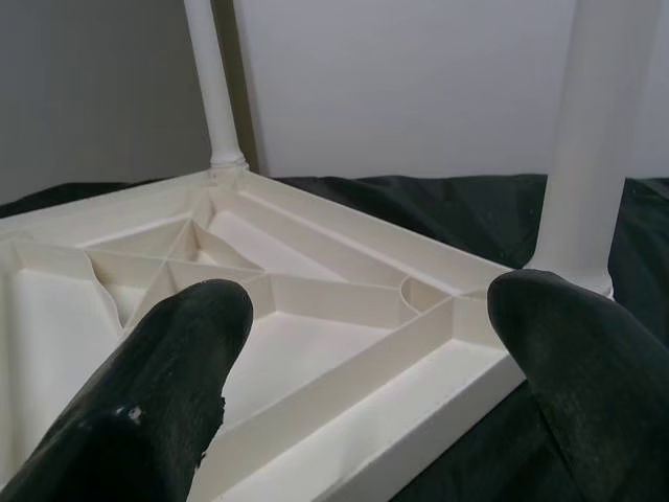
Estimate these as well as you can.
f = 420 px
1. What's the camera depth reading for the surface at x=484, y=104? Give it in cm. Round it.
The camera sees the surface at x=484, y=104 at a depth of 47 centimetres.
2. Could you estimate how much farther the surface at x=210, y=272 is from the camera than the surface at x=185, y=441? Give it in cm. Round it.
The additional distance from the camera to the surface at x=210, y=272, beyond the surface at x=185, y=441, is 21 centimetres.
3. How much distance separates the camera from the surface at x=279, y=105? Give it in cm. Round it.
The z-distance from the camera to the surface at x=279, y=105 is 55 centimetres.
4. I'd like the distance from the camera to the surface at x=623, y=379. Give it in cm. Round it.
The z-distance from the camera to the surface at x=623, y=379 is 6 centimetres.
